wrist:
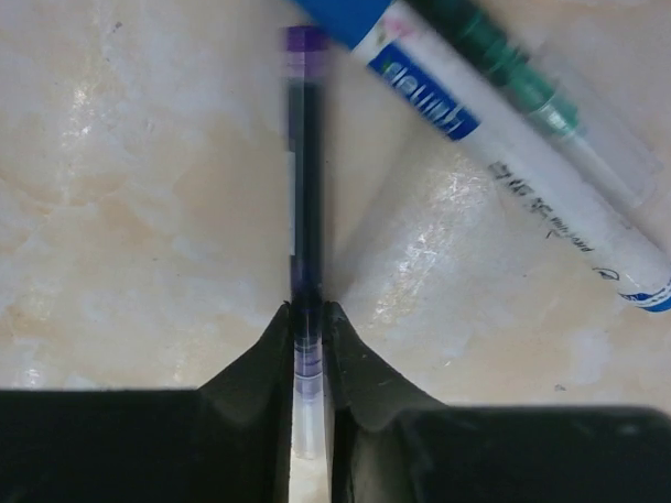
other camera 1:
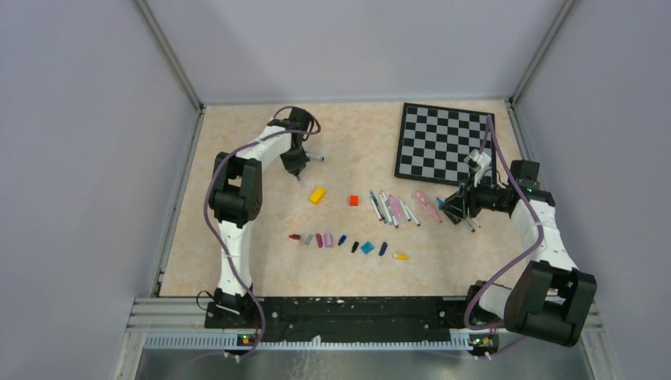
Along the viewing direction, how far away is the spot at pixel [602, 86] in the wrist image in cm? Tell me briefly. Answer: Roughly 12.0cm from the viewpoint.
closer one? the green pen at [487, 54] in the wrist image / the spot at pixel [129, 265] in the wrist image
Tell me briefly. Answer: Pretty sure it's the green pen at [487, 54] in the wrist image.
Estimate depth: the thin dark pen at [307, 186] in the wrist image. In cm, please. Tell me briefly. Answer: 13.1cm.
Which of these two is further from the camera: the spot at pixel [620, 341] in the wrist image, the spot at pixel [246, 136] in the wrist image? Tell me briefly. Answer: The spot at pixel [620, 341] in the wrist image is further away.
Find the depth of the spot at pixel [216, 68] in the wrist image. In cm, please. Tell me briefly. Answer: Roughly 11.6cm.
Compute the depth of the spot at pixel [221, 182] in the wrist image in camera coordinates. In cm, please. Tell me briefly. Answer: Approximately 13.1cm.
